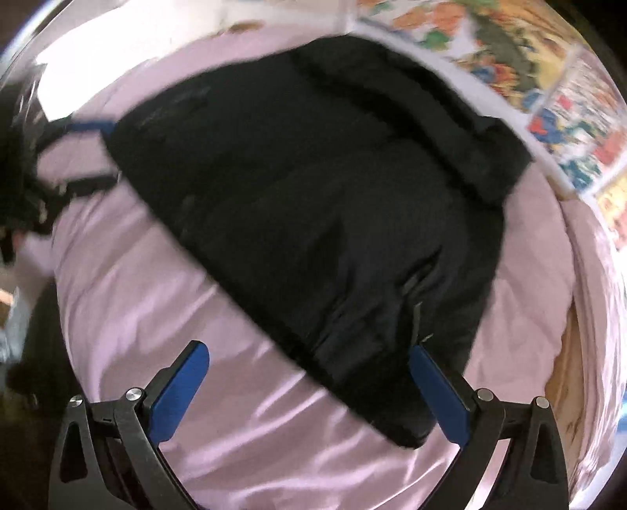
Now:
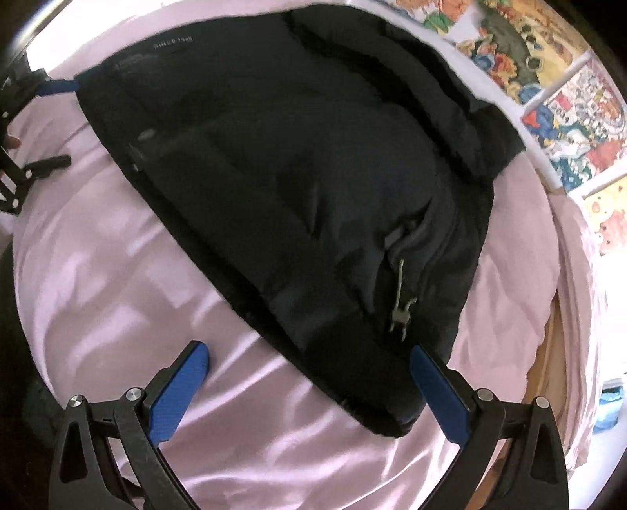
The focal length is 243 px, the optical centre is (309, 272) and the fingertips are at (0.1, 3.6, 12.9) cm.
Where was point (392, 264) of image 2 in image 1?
[410, 307]
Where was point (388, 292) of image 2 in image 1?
[406, 333]
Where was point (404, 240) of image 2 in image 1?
[421, 283]
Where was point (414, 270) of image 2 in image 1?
[429, 308]
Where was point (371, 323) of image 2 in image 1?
[393, 358]
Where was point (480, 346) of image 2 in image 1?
[495, 365]
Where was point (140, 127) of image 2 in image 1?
[179, 192]
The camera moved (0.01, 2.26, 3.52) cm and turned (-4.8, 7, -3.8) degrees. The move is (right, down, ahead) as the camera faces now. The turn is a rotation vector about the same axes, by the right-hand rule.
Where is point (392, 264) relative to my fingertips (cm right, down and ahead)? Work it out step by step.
Match in image 1: (410, 307)
Lens distortion: too large to triangulate
Depth by eye: about 16.4 cm
Right of the camera: about 5.9 cm
Down from the camera: about -0.5 cm
Offset = (right, down, depth) - fingertips = (5.9, -0.5, 16.4) - (0.1, 3.6, 12.9) = (5.8, -4.1, 3.5) cm
Between the fingers? no
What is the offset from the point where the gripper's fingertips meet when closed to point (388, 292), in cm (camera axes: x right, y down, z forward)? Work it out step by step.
Match in image 1: (406, 333)
Lens distortion: too large to triangulate
Depth by eye: about 16.2 cm
Right of the camera: about 5.5 cm
Down from the camera: about 1.4 cm
Offset = (right, down, depth) - fingertips = (5.5, 1.4, 16.2) - (0.1, 3.6, 12.9) = (5.4, -2.2, 3.3) cm
Between the fingers? no
